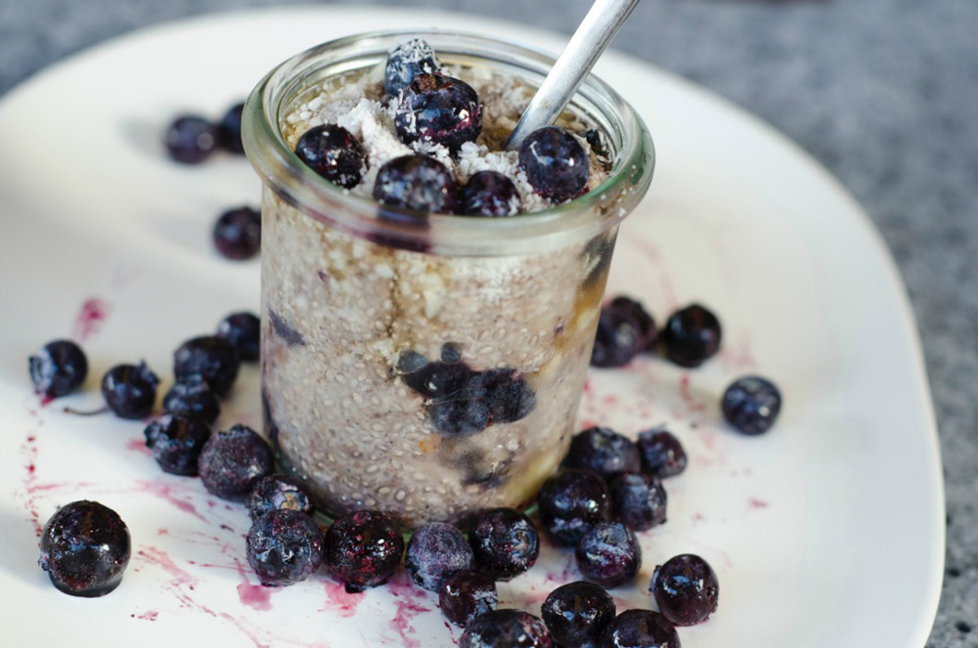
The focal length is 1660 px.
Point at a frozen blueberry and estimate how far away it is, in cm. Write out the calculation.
Location: (85, 548)
Opposite edges: (84, 499), (86, 596)
Apparent size = sqrt((86 - 84)^2 + (596 - 499)^2) = 97 px
Physical size: about 1.4 cm
Depth = focal length * physical size / apparent size = 1660 * 1.4 / 97 = 24.0 cm
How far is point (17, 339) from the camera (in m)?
0.286
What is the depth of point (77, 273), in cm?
30.5
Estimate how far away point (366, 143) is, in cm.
23.9
